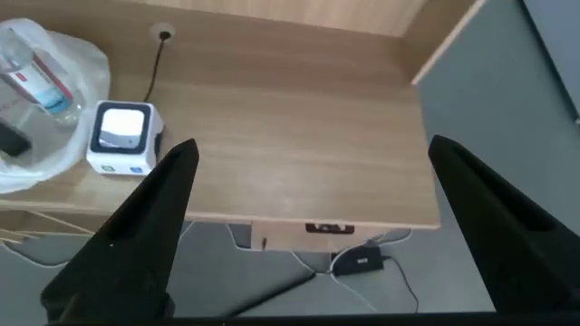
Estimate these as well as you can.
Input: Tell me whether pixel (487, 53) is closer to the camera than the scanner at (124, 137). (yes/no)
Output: No.
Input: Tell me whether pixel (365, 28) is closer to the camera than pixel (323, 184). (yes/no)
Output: No.
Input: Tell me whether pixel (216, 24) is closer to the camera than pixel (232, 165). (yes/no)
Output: No.
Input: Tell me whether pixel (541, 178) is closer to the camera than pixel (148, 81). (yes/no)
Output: No.
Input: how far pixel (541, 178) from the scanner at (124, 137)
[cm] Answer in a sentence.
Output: Going straight from pixel (541, 178) to the scanner at (124, 137) covers 191.8 centimeters.
